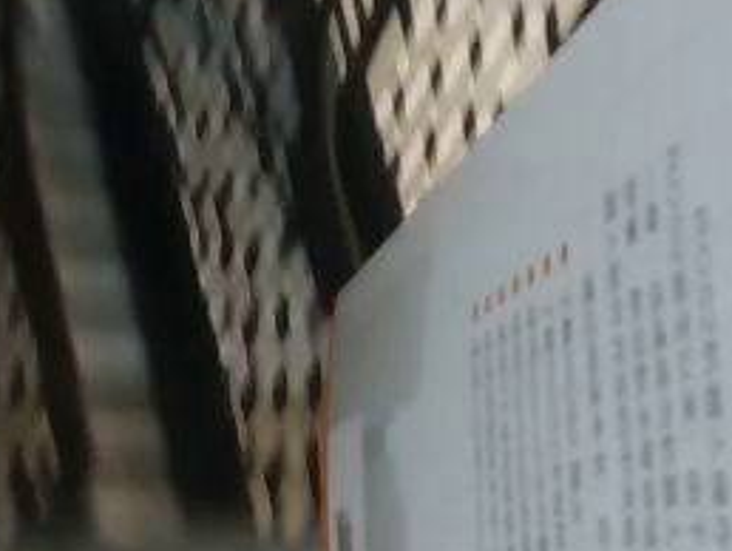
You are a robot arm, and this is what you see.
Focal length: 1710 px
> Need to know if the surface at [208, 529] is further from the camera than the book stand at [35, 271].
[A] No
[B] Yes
[A]
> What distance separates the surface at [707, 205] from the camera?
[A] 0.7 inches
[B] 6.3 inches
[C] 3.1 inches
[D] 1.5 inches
[B]
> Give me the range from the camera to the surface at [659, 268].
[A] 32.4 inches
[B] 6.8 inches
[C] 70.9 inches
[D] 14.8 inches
[B]
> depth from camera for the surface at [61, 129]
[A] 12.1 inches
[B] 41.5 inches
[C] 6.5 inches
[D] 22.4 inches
[D]
